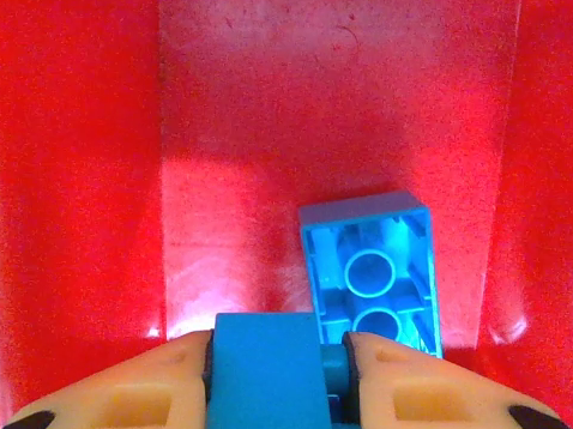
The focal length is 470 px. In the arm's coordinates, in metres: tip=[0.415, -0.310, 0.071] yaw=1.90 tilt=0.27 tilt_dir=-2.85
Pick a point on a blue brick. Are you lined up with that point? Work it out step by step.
Blue brick: pixel (267, 390)
Where the gripper would land: (276, 271)
Error right in the image ≈ -0.002 m
Error up in the image ≈ 0.008 m (measured in the arm's xy plane; from this camera angle, the point appears below the landing spot)
Image right, in the arm's axes = (cos(yaw), sin(yaw)) = (cos(1.90), sin(1.90)) = (-0.323, 0.946)
Image up, in the arm's axes = (-sin(yaw), cos(yaw)) = (-0.946, -0.323)
Move = error right × image right + error up × image up = -0.002 × (-0.323, 0.946) + 0.008 × (-0.946, -0.323) = (-0.007, -0.004) m
New position = tip + move = (0.415, -0.310) + (-0.007, -0.004) = (0.408, -0.314) m
Distance to move = √((-0.007)² + (-0.004)²) = 0.008 m
Lined up (within 0.02 m)? 0.008 < 0.02, so yes
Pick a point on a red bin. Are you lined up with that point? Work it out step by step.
Red bin: pixel (40, 137)
Where the gripper would land: (276, 271)
Error right in the image ≈ -0.038 m
Error up in the image ≈ 0.047 m
Image right, in the arm's axes = (cos(yaw), sin(yaw)) = (cos(1.90), sin(1.90)) = (-0.323, 0.946)
Image up, in the arm's axes = (-sin(yaw), cos(yaw)) = (-0.946, -0.323)
Move = error right × image right + error up × image up = -0.038 × (-0.323, 0.946) + 0.047 × (-0.946, -0.323) = (-0.032, -0.051) m
New position = tip + move = (0.415, -0.310) + (-0.032, -0.051) = (0.383, -0.361) m
Distance to move = √((-0.032)² + (-0.051)²) = 0.060 m
Lined up (within 0.02 m)? 0.060 ≥ 0.02, so no
